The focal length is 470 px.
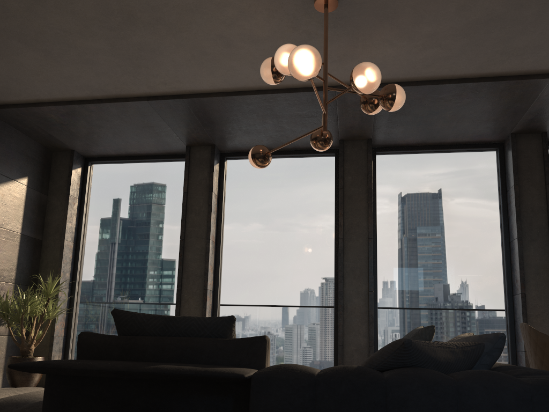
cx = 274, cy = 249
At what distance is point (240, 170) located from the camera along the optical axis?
6.10 metres

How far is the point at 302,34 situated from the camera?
3764mm

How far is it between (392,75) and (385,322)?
2.69 metres

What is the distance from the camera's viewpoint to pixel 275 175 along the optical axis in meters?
6.01

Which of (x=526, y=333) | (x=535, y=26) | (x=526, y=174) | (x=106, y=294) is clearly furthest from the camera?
(x=106, y=294)

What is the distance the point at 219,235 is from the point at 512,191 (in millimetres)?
3443

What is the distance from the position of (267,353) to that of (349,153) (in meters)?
4.24

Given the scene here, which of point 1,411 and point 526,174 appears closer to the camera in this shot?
point 1,411

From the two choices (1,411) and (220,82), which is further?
(220,82)

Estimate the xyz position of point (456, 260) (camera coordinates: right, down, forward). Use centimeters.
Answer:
(210, 13, 546)

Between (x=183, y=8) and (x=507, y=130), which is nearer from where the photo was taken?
(x=183, y=8)

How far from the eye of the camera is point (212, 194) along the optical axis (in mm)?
5779

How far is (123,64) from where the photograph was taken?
4.27 m

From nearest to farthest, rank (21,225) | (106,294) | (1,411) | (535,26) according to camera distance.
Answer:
1. (1,411)
2. (535,26)
3. (21,225)
4. (106,294)

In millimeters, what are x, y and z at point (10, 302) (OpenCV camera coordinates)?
(-3073, 621, 5510)

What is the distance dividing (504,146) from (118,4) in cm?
439

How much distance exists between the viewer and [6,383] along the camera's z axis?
17.9 ft

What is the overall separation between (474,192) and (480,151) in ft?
1.70

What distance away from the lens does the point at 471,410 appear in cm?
138

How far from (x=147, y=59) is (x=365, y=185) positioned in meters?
2.72

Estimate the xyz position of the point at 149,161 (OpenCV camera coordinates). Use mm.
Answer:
(-1667, -1179, 6331)

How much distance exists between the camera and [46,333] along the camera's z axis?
5.83m

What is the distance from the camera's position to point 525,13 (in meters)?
3.45
